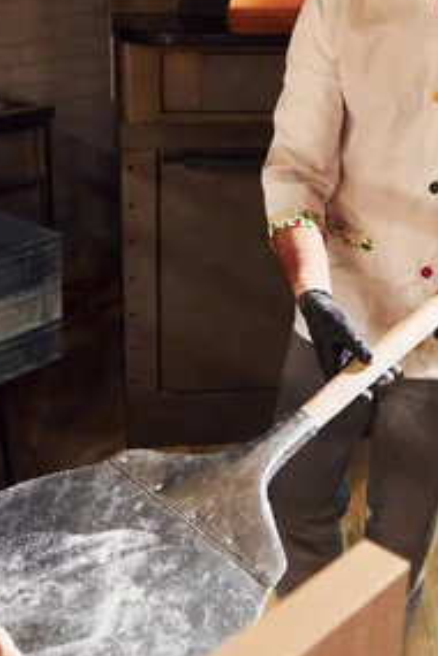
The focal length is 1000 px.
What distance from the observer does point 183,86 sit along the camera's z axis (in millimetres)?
2360

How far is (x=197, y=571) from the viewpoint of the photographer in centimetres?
106

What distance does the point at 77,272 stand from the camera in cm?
408

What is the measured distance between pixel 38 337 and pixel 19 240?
224 mm

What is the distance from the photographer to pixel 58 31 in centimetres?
392

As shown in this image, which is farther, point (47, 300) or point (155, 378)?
point (155, 378)

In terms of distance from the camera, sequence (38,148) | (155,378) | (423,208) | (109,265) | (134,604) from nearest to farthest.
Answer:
(134,604)
(423,208)
(155,378)
(38,148)
(109,265)

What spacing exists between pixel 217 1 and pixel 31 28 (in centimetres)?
158

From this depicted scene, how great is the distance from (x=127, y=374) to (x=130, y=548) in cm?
163

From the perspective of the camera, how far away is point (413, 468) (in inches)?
69.9

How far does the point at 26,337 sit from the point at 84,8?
2269mm

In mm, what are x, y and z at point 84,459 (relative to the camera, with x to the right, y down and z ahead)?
(-366, 351, 2802)

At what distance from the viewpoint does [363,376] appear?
1.33 meters

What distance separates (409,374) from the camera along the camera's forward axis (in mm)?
1695

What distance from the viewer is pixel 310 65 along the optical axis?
62.0 inches

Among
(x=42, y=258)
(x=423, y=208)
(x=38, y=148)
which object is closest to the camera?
(x=423, y=208)

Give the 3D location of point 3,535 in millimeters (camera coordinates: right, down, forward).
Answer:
(-230, 218, 1114)

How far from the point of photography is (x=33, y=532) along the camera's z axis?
1.11 m

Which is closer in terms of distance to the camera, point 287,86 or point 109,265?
point 287,86

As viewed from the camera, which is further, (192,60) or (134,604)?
(192,60)

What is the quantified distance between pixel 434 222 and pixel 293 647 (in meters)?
1.05

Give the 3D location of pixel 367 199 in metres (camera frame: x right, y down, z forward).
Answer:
(0.24, -0.21, 1.62)

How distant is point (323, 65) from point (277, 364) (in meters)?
1.27
